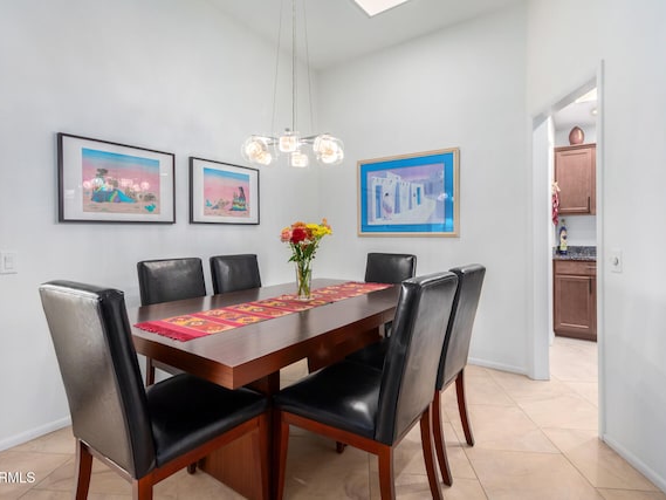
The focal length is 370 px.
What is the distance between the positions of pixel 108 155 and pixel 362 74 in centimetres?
273

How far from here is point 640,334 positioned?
1.85 m

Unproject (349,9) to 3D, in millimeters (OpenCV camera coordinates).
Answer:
(139, -2054, 3146)

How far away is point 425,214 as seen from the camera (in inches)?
142

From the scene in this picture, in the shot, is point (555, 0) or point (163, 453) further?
point (555, 0)

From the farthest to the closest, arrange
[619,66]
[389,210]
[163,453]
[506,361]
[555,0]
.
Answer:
[389,210] > [506,361] > [555,0] > [619,66] > [163,453]

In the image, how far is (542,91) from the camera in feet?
9.11

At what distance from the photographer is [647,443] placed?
1.80m

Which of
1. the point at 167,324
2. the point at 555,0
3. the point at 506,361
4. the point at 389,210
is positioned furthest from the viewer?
the point at 389,210

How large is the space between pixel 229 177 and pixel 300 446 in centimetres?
228

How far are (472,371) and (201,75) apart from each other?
343cm

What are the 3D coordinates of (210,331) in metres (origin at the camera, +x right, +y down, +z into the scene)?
(-0.52, 0.35, 1.54)

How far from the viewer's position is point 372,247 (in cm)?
399

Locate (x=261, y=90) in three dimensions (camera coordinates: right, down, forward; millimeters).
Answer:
(-711, -1582, 3636)

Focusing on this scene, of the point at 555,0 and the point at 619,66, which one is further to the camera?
the point at 555,0

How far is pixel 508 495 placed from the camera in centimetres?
168

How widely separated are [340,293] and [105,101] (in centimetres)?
203

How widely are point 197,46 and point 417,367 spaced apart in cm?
303

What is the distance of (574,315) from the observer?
4.10 m

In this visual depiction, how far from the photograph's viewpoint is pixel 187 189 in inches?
116

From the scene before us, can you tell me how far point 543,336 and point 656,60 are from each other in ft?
6.74

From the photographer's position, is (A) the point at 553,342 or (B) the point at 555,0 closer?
(B) the point at 555,0

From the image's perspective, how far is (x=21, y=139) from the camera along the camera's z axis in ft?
6.72
